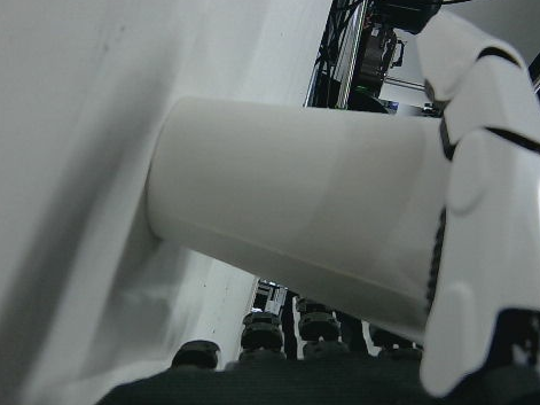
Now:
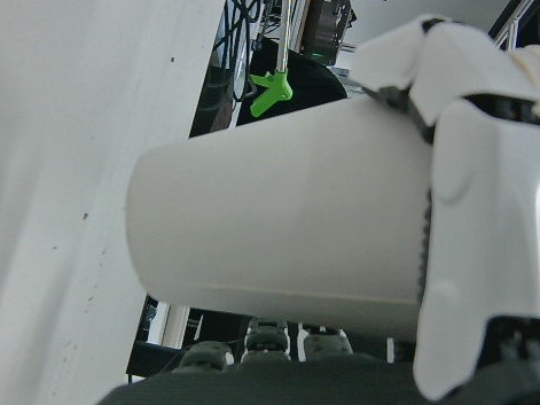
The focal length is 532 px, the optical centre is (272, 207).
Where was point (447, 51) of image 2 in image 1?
moved
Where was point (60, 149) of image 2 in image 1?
hidden
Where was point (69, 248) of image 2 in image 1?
[213, 283]
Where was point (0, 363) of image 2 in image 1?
hidden
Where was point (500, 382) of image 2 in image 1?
on the gripper
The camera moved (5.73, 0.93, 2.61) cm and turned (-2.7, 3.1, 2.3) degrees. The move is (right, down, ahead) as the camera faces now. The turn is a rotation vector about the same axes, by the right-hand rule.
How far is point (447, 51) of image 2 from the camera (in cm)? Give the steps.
Same point in image 1: it moved, so can't triangulate
Depth ≈ 9.3 cm
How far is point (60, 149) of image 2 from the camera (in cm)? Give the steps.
Same point in image 1: hidden, so can't triangulate
Depth ≈ 24.8 cm
